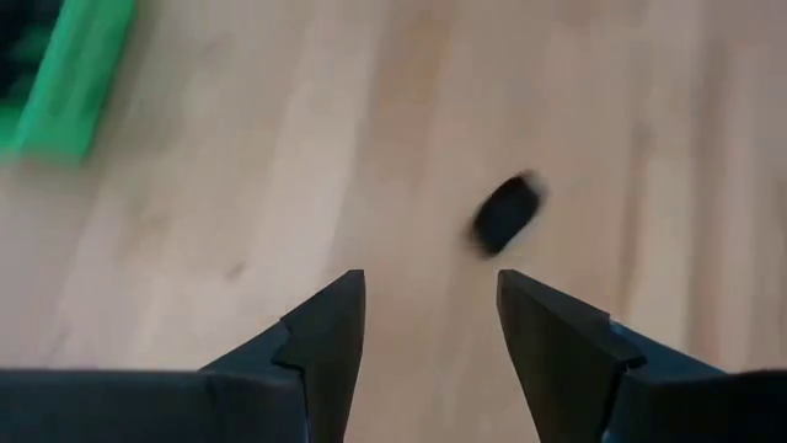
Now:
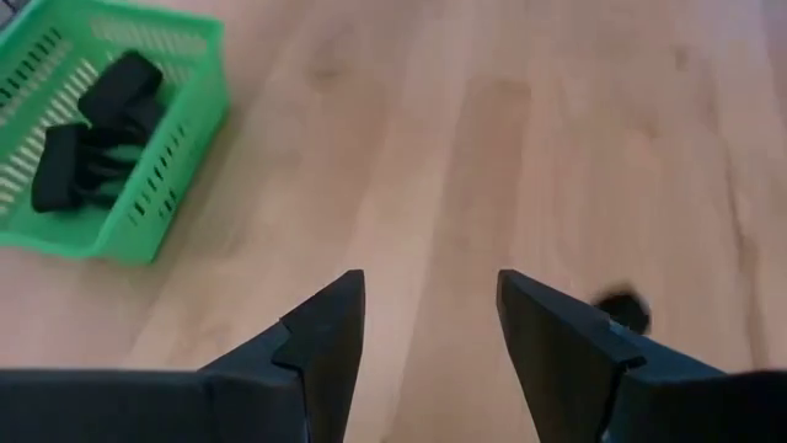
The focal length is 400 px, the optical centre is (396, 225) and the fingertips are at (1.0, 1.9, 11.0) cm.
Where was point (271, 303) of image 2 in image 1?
[206, 197]
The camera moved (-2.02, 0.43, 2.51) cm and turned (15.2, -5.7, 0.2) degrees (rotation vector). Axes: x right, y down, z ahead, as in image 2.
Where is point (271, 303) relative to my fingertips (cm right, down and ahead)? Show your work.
Same point in image 1: (206, 197)
Lens distortion: small
Corrected for the turn = (206, 197) rotated by (-15.2, 5.7, -0.2) degrees = (250, 304)
Parallax in x = 250 − 271 = -21 px
Pixels from centre = 250 − 396 = -146 px
Depth = (focal length × move right − pixels from centre × move ahead) ÷ parallax = (400 × (-2.02) − (-146) × 2.51) ÷ (-21) = (-808 − (-366.46)) ÷ (-21) = -441.54 ÷ (-21) = 21.0 cm
Right of the camera = (x − centre x) × depth ÷ focal length = (271 − 396) × 21.0 ÷ 400 = -6.6 cm
Down from the camera = (y − centre y) × depth ÷ focal length = (303 − 225) × 21.0 ÷ 400 = 4.1 cm
From the fingertips = (right, down, depth) − fingertips = (-6.6, 4.1, 21.0) − (1.0, 1.9, 11.0) = (-7.6, 2.2, 10.0) cm
Between the fingers? no
